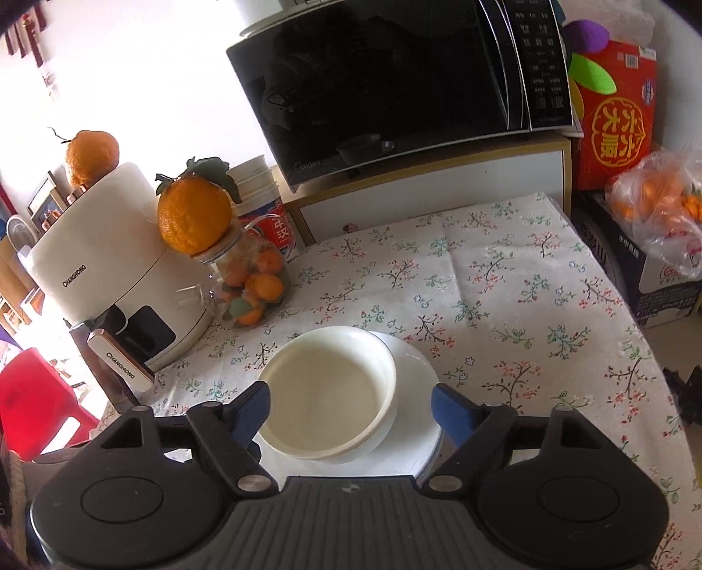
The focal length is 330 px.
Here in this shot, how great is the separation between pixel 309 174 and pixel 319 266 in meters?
0.14

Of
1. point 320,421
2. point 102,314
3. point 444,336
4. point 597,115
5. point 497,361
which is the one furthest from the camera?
point 597,115

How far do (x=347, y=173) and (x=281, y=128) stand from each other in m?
0.15

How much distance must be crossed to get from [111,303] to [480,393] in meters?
0.45

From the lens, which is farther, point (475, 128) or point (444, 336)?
point (475, 128)

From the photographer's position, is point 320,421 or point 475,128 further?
point 475,128

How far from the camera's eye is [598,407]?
210mm

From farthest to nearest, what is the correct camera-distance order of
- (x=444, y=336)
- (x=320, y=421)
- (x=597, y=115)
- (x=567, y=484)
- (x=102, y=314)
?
(x=597, y=115) > (x=102, y=314) > (x=444, y=336) > (x=320, y=421) > (x=567, y=484)

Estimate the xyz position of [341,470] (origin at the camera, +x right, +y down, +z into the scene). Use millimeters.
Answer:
(-9, 129, 240)

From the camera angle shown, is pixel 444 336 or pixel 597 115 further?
pixel 597 115

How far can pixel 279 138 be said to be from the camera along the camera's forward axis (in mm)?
398

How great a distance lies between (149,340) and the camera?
405 millimetres

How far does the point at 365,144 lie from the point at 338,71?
0.366ft

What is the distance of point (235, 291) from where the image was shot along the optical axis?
416 millimetres

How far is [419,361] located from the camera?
259 mm

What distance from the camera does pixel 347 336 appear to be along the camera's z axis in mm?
261

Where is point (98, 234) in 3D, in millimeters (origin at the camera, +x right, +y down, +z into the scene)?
(-325, -97, 317)

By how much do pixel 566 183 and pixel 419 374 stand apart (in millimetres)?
452

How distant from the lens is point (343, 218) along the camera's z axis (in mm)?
537

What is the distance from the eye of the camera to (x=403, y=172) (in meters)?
0.47

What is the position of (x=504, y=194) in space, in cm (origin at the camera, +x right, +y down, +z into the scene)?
(25.0, -19.1, 47.2)

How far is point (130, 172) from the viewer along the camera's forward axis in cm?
36.6

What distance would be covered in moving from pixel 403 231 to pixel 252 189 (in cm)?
23.6
